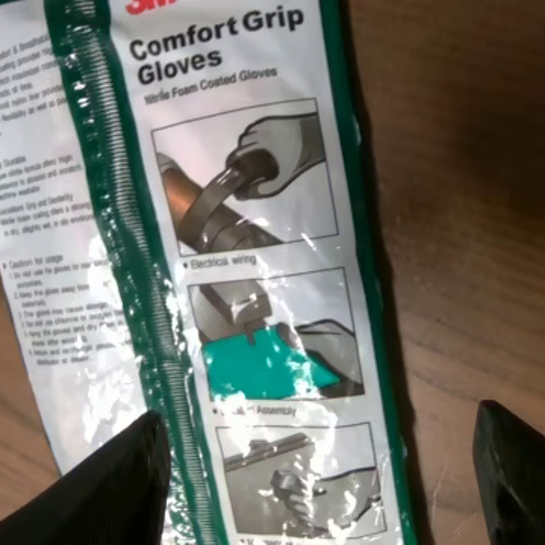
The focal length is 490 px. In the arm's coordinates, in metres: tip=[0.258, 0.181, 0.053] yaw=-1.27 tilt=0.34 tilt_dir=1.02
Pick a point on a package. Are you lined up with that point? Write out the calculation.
Package: at (156, 118)
Spot straight below the gripper: (351, 362)
Error right in the picture ≈ -0.058 m
Error up in the picture ≈ 0.069 m
Picture right, in the arm's axes = (cos(yaw), sin(yaw)) = (cos(-1.27), sin(-1.27)) = (0.296, -0.955)
Picture up, in the arm's axes = (-sin(yaw), cos(yaw)) = (0.955, 0.296)
Move = error right · picture right + error up · picture up = -0.058 · (0.296, -0.955) + 0.069 · (0.955, 0.296) = (0.049, 0.076) m
New position = tip + move = (0.258, 0.181) + (0.049, 0.076) = (0.307, 0.257) m
Length of the move = √(0.049² + 0.076²) = 0.090 m
Lined up (within 0.02 m)? 0.090 ≥ 0.02, so no
